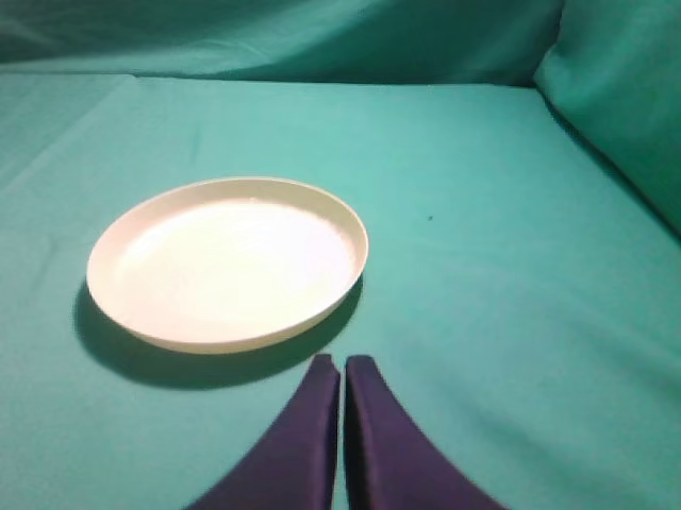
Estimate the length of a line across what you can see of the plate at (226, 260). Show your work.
Physical size: about 17.9 cm
Opposite edges: (86, 280), (369, 252)
Apparent size = sqrt((369 - 86)^2 + (280 - 252)^2) = 284 px
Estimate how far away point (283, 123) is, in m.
0.576
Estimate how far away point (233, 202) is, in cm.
43.6
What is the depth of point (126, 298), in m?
0.335
